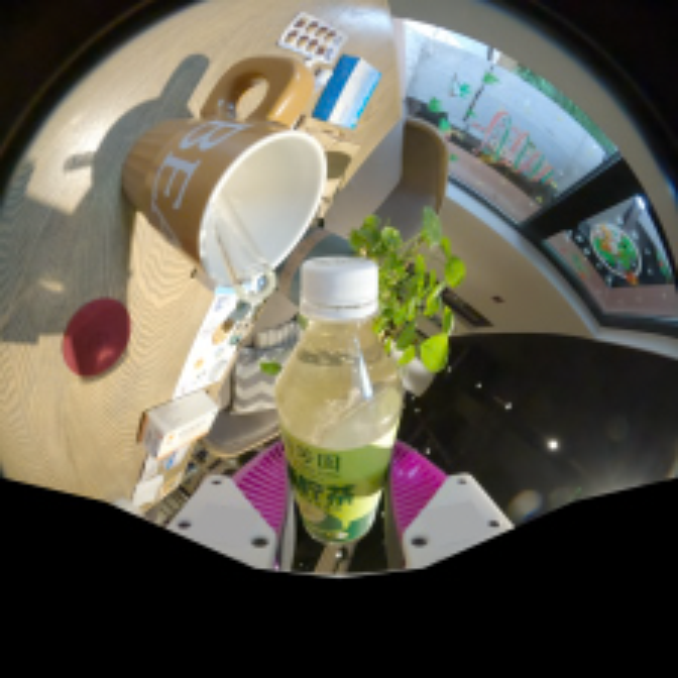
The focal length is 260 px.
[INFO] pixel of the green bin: not in frame
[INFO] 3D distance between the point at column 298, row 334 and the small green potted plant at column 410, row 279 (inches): 39.7
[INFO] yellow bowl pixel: not visible
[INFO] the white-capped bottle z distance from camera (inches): 3.4
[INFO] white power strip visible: N
